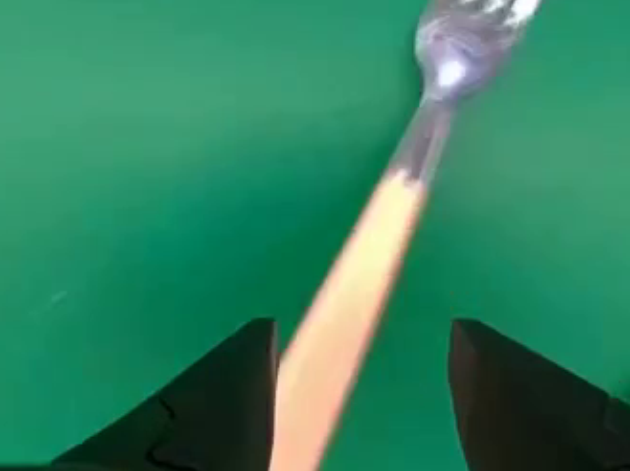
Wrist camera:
[request] How far do the arm's fingertips sit from the fork at (353, 276) (cm)?
[reply] 6.8 cm.
